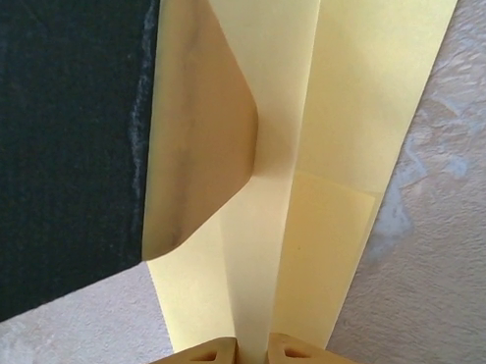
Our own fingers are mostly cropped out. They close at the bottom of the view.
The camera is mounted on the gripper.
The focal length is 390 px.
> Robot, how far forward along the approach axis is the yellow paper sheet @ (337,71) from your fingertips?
approx. 28 mm
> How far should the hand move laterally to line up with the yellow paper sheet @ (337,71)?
right by 20 mm
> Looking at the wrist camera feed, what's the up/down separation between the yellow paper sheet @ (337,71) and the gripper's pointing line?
up by 62 mm
